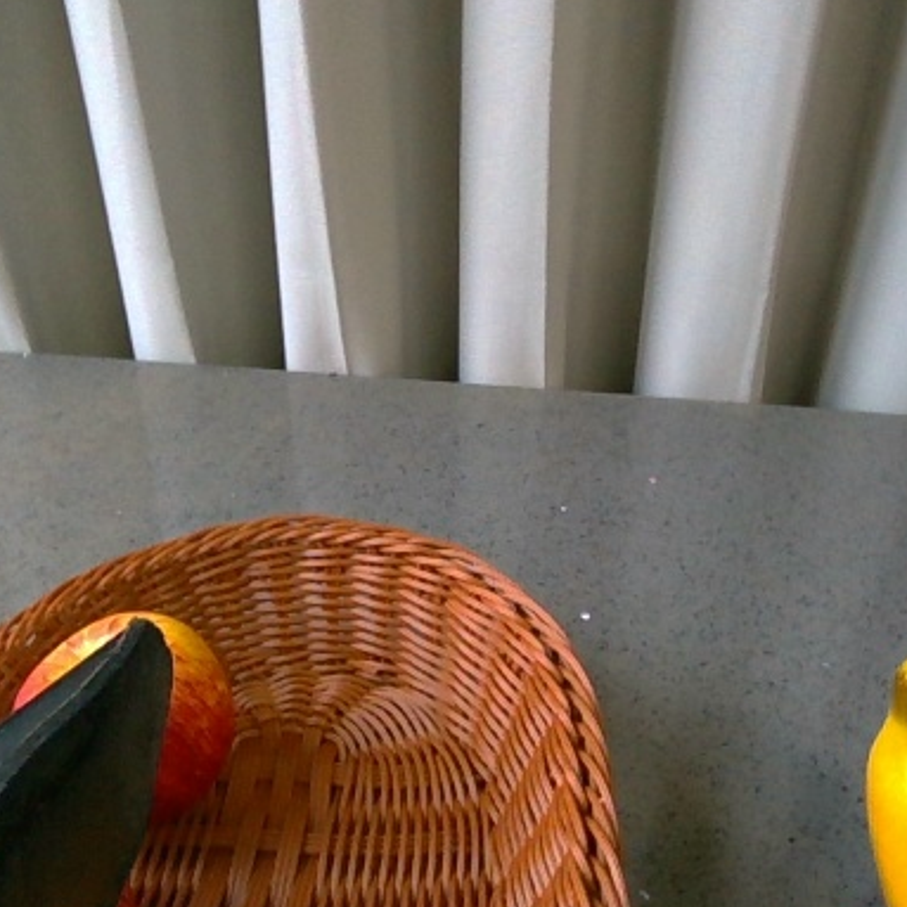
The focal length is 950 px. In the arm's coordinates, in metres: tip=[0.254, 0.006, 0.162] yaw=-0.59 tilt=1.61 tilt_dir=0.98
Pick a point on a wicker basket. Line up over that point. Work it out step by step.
Wicker basket: at (399, 844)
Spot straight below the gripper: below the image
Gap right in the image ~ -0.022 m
Gap up in the image ~ 0.154 m
Image right, in the arm's axes = (cos(yaw), sin(yaw)) = (cos(-0.59), sin(-0.59)) = (0.831, -0.556)
Image up, in the arm's axes = (-sin(yaw), cos(yaw)) = (0.556, 0.831)
Move = gap right * image right + gap up * image up = -0.022 * (0.831, -0.556) + 0.154 * (0.556, 0.831) = (0.067, 0.140) m
Target = tip + move = (0.254, 0.006) + (0.067, 0.140) = (0.321, 0.146) m
Distance to move = sqrt(0.067**2 + 0.140**2) = 0.155 m
Lined up already (within 0.02 m)? 0.155 >= 0.02, so no
